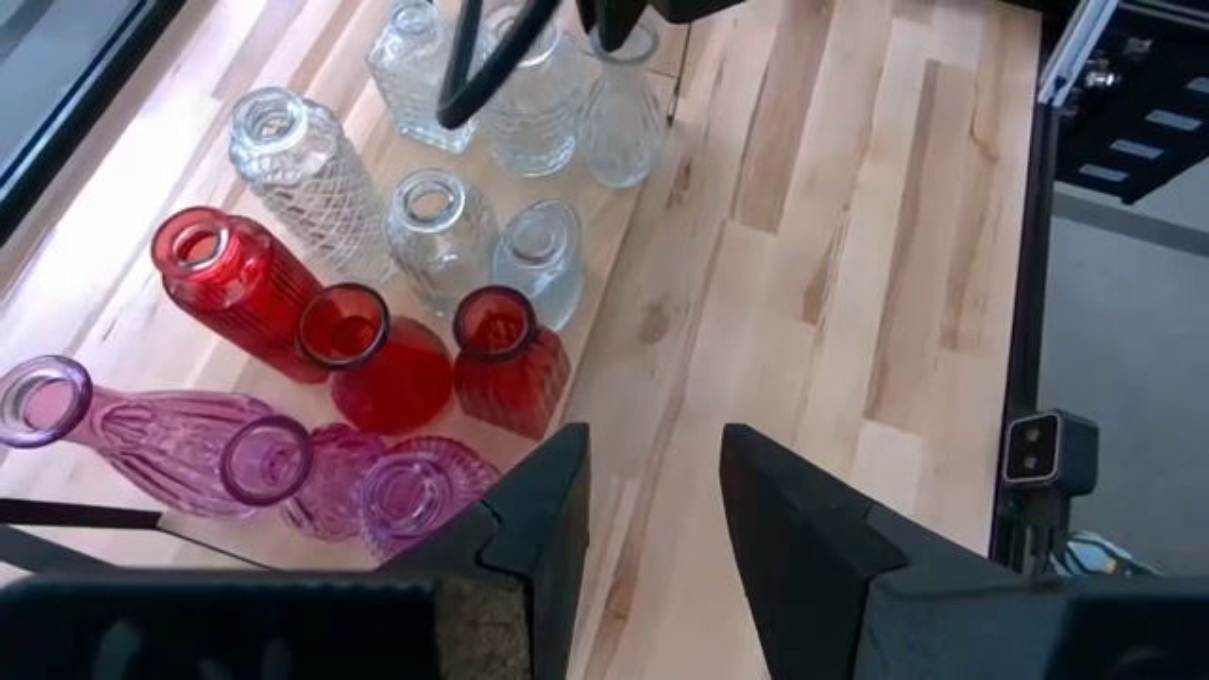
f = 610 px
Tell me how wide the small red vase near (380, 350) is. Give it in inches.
2.3
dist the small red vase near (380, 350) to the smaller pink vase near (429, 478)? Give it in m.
0.071
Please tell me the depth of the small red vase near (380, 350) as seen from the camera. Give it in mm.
280
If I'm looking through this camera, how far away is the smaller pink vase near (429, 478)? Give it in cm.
24.4
